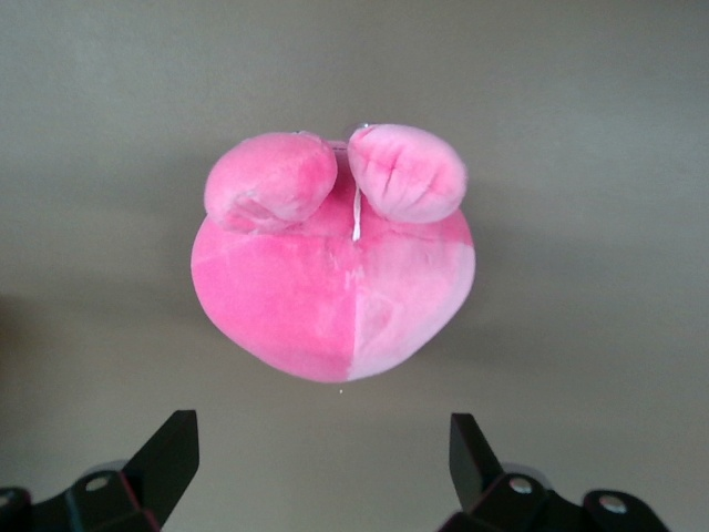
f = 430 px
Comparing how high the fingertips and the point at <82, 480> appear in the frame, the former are higher.
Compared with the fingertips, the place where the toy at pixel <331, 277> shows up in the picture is higher.
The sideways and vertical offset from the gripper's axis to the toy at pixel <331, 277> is 2 millimetres to the left and 48 millimetres up.
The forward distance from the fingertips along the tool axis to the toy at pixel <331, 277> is 60 millimetres.
